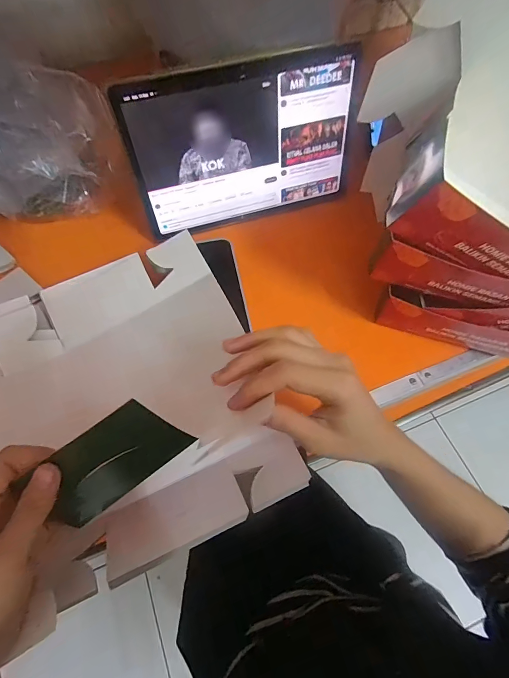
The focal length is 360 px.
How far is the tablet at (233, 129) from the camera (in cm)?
39.8
